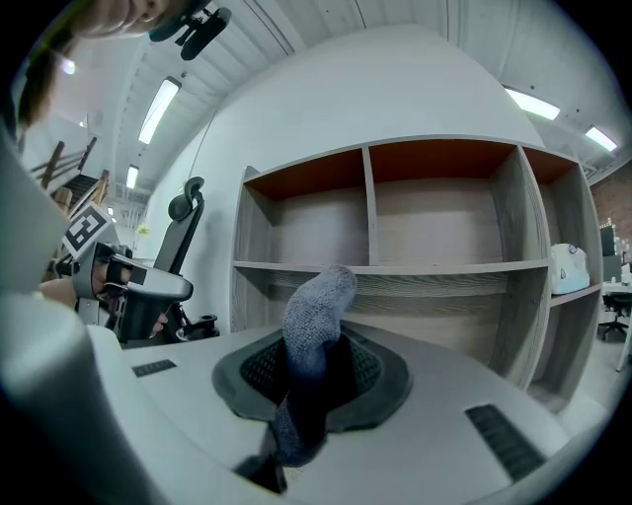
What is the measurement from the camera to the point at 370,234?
0.702 feet

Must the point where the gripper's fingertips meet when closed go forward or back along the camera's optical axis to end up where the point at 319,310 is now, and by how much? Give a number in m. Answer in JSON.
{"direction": "back", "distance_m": 0.022}

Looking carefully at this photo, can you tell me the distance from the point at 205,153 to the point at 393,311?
1435 millimetres

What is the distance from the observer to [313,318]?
0.082m

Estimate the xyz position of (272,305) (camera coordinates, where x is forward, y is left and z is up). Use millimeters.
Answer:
(424, 134, -170)

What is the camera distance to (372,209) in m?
0.213

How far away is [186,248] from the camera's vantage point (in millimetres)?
432

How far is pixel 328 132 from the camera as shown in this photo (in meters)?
0.412

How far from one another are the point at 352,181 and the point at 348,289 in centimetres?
31.3

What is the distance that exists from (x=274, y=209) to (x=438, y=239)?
0.456 meters

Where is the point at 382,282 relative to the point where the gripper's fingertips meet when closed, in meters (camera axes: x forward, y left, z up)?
(0.187, -0.145, -0.018)

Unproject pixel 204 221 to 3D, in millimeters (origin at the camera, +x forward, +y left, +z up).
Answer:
(680, 594, 147)

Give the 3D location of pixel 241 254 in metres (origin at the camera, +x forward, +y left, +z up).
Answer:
(0.348, 0.187, -0.015)

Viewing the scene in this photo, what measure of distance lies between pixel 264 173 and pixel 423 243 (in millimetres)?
391

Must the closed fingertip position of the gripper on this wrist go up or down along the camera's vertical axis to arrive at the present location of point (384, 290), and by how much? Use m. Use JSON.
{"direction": "down", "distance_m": 0.035}

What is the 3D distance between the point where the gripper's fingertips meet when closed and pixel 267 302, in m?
0.366

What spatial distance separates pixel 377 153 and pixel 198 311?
0.971 meters

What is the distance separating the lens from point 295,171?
30.5 centimetres

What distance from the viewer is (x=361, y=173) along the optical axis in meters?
0.298

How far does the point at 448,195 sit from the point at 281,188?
415 mm

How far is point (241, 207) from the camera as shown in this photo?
1.148 feet

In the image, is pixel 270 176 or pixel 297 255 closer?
pixel 270 176

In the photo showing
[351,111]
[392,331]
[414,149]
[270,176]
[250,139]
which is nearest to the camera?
[414,149]

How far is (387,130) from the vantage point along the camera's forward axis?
33.0cm

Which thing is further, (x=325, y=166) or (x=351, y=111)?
(x=351, y=111)

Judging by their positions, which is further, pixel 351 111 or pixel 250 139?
pixel 250 139

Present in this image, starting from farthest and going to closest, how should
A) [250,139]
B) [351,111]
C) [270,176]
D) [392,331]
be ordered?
[250,139] → [351,111] → [270,176] → [392,331]
